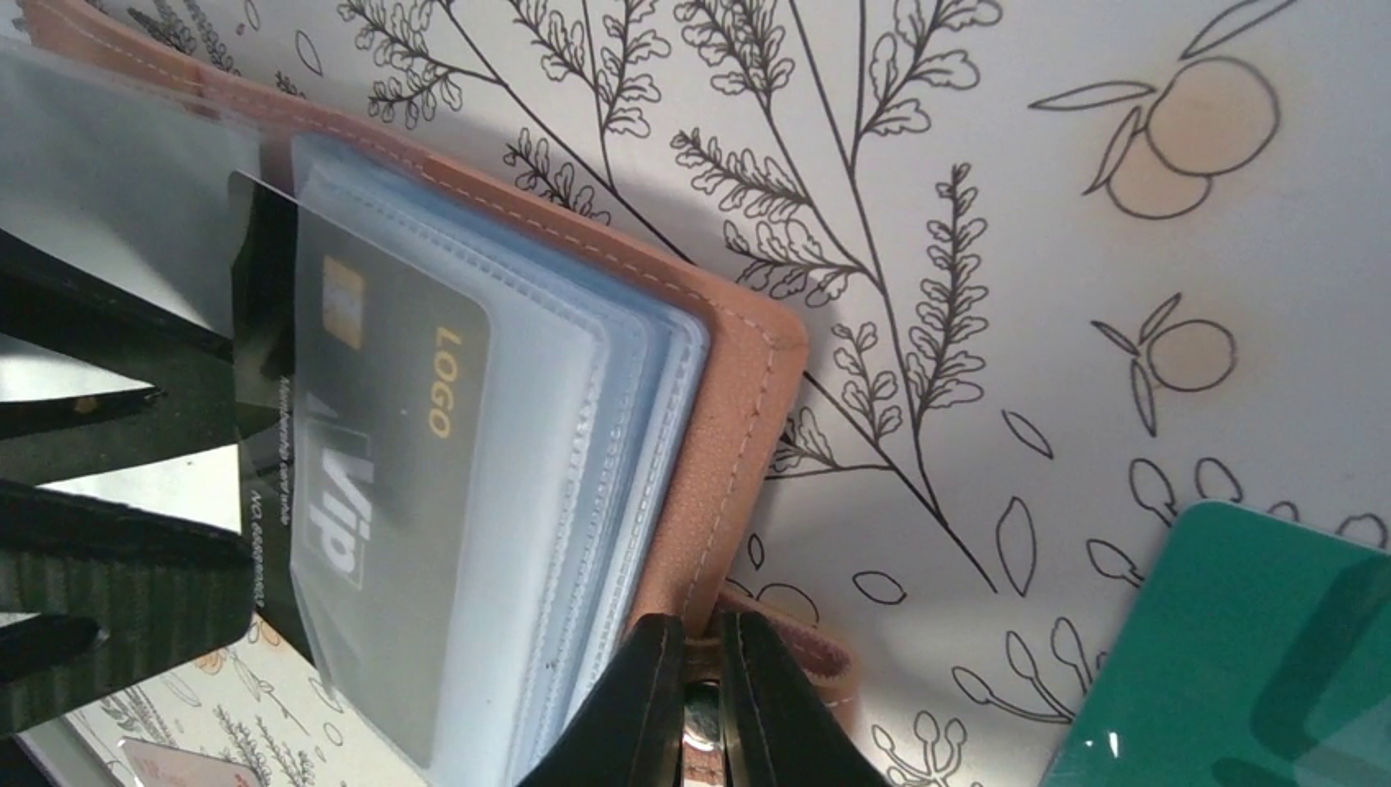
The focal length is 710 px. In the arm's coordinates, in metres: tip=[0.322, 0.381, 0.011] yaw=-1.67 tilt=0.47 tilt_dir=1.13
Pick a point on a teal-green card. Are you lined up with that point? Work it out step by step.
Teal-green card: pixel (1239, 700)
Where the gripper would land: (712, 650)
Offset right in the image ≈ 0.057 m
Offset up in the image ≈ 0.010 m (measured parallel to the ground, though from here the point appears below the landing spot)
Image right, in the arm's axes = (cos(yaw), sin(yaw)) = (cos(-1.67), sin(-1.67)) = (-0.099, -0.995)
Image up, in the arm's axes = (-sin(yaw), cos(yaw)) = (0.995, -0.099)
Move = offset right · image right + offset up · image up = 0.057 · (-0.099, -0.995) + 0.010 · (0.995, -0.099) = (0.004, -0.058) m
New position = tip + move = (0.322, 0.381) + (0.004, -0.058) = (0.326, 0.323) m
Length of the move = √(0.004² + (-0.058)²) = 0.058 m
Lined up (within 0.02 m)? 0.058 ≥ 0.02, so no
